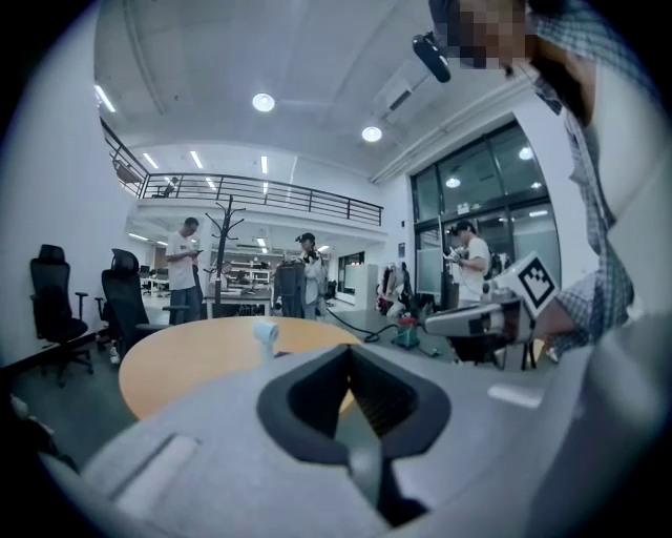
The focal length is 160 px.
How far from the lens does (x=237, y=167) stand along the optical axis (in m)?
4.186

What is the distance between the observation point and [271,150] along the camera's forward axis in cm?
351.8

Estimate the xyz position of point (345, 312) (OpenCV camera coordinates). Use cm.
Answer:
(17.0, 138.8, 475.1)

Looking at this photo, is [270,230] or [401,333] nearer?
[401,333]

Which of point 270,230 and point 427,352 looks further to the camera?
point 270,230

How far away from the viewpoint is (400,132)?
10.811ft

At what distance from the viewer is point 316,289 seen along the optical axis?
75.35 inches

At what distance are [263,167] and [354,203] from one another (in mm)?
3371

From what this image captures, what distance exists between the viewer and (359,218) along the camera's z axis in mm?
4681

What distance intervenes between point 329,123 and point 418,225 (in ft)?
12.003

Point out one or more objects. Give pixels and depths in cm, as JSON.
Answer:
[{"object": "fan", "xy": [265, 333], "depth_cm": 36.1}]

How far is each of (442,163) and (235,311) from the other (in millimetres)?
5889

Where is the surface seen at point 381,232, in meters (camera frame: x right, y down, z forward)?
(1.287, -1.090, 4.791)

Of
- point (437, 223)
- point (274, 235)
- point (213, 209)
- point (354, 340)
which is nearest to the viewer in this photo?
point (354, 340)

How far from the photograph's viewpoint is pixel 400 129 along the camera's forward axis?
3191 millimetres

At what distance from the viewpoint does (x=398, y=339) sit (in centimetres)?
213.5

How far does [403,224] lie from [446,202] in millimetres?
1308

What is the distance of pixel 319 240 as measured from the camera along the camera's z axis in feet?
15.888
